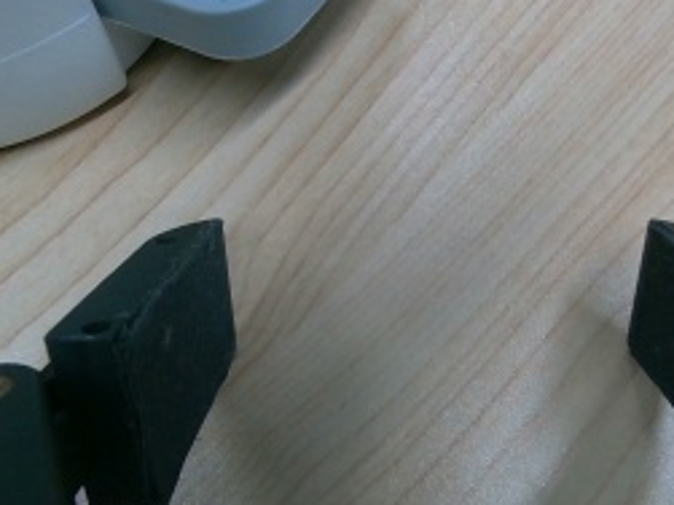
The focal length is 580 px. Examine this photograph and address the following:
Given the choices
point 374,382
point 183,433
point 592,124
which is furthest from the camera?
point 592,124

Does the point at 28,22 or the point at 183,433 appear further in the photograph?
the point at 28,22

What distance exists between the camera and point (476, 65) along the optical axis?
130mm

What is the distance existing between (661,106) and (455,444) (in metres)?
0.087

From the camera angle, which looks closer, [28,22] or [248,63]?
[28,22]

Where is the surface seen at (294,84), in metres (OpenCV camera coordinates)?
(-0.009, -0.037, 0.131)

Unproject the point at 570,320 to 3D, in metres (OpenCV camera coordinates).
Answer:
(0.042, 0.012, 0.101)

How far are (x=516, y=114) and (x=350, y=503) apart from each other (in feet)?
0.278

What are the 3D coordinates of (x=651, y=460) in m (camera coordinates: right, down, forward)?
(0.051, 0.034, 0.089)

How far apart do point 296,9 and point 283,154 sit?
0.029 metres

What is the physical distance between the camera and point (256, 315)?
0.106 m

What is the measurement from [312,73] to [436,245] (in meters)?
0.050

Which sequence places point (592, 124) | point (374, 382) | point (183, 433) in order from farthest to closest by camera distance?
point (592, 124) → point (374, 382) → point (183, 433)

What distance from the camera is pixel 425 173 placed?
11.8 cm

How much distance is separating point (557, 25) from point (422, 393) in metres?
0.093

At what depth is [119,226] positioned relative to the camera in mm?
117

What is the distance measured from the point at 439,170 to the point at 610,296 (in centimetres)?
4.1

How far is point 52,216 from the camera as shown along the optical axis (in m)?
0.120

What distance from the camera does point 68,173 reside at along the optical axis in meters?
0.124

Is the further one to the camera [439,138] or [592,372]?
[439,138]

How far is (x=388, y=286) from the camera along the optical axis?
107mm

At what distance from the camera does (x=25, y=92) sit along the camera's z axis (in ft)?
0.376

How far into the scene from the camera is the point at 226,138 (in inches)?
4.94
